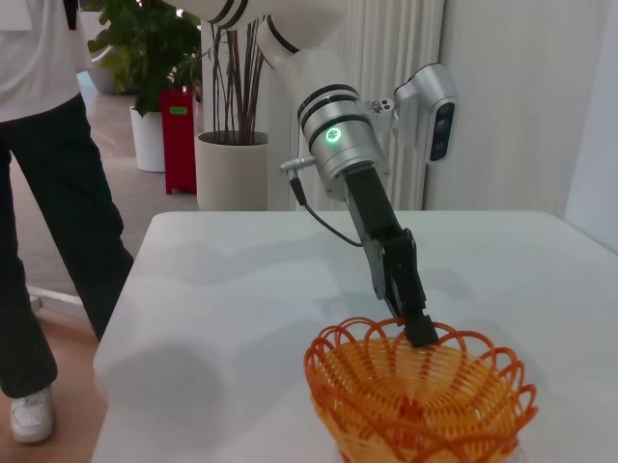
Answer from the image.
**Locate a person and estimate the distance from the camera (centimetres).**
(x=48, y=183), 125cm

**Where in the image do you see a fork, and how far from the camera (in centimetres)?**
Not found.

